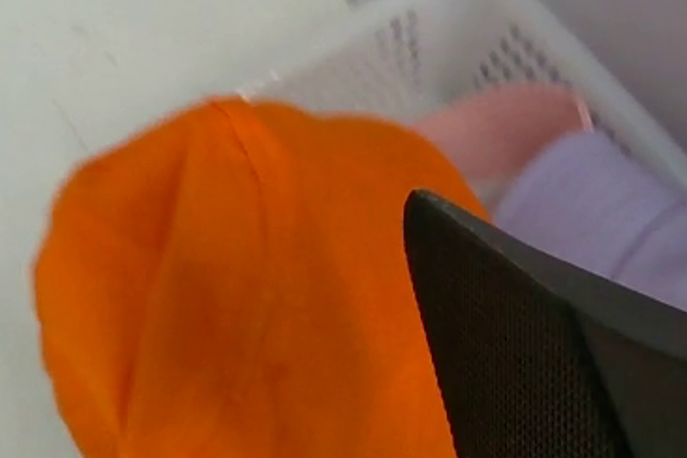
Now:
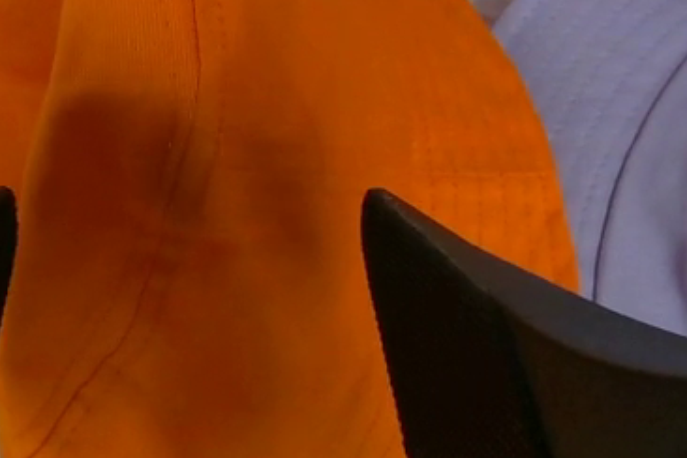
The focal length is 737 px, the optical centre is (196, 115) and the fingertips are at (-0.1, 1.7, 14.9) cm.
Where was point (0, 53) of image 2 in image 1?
[130, 229]
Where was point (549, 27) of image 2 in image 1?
[536, 212]
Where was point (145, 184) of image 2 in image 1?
[231, 319]
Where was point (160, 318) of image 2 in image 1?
[238, 422]
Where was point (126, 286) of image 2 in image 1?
[217, 394]
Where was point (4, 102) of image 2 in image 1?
[133, 262]
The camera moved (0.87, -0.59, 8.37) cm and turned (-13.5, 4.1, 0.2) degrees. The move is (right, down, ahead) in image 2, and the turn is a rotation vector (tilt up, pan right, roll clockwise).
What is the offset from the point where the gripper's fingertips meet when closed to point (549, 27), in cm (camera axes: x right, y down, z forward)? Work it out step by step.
In image 1: (536, 212)
Lens distortion: small
Corrected for the turn = (536, 212) rotated by (13.5, -4.1, -0.2) degrees = (473, 36)
Parallax in x = 473 - 549 = -76 px
Pixels from centre = 473 - 196 = 277 px
Depth = (focal length × move right - pixels from centre × move ahead) / parallax = (737 × 0.87 - 277 × 8.37) / (-76) = (641.19 - 2318.49) / (-76) = -1677.3 / (-76) = 22.1 cm
Right of the camera = (x - centre x) × depth / focal length = (549 - 196) × 22.1 / 737 = 10.6 cm
Down from the camera = (y - centre y) × depth / focal length = (27 - 115) × 22.1 / 737 = -2.6 cm
From the fingertips = (right, down, depth) - fingertips = (10.6, -2.6, 22.1) - (-0.1, 1.7, 14.9) = (10.7, -4.3, 7.2) cm
Would closing now pinch that exact spot? no
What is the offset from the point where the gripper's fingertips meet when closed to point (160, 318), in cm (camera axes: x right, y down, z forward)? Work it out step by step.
In image 1: (238, 422)
Lens distortion: small
Corrected for the turn = (238, 422) rotated by (13.5, -4.1, -0.2) degrees = (185, 233)
Parallax in y = 233 - 318 = -85 px
Pixels from centre = 233 - 115 = 118 px
Depth = (focal length × move down - pixels from centre × move ahead) / parallax = (737 × (-0.59) - 118 × 8.37) / (-85) = (-434.83 - 987.66) / (-85) = -1422.49 / (-85) = 16.7 cm
Right of the camera = (x - centre x) × depth / focal length = (160 - 196) × 16.7 / 737 = -0.8 cm
Down from the camera = (y - centre y) × depth / focal length = (318 - 115) × 16.7 / 737 = 4.6 cm
From the fingertips = (right, down, depth) - fingertips = (-0.8, 4.6, 16.7) - (-0.1, 1.7, 14.9) = (-0.7, 2.9, 1.8) cm
Would closing now pinch that exact spot? no
